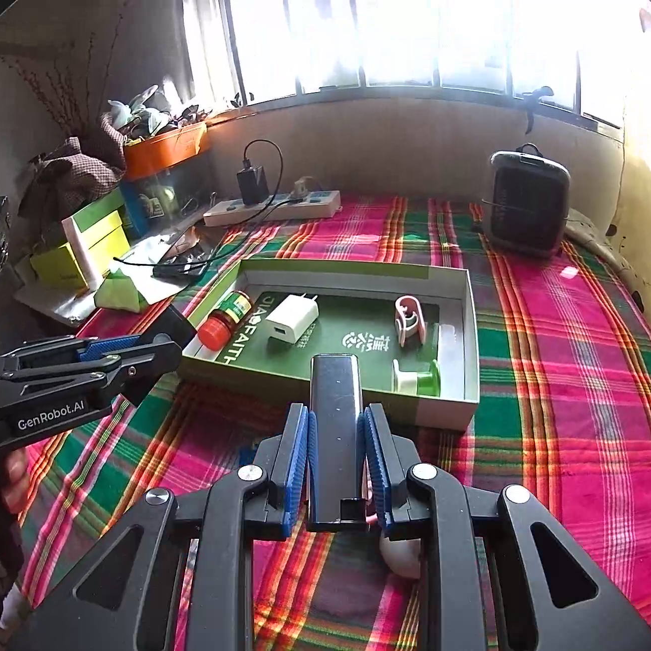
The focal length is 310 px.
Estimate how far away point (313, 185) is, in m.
0.53
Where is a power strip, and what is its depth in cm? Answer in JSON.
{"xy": [319, 204], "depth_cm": 46.4}
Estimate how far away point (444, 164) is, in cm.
48.2
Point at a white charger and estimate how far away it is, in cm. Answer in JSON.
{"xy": [288, 322], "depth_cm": 25.7}
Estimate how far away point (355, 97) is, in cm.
45.5
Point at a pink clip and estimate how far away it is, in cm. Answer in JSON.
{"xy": [410, 322], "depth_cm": 25.3}
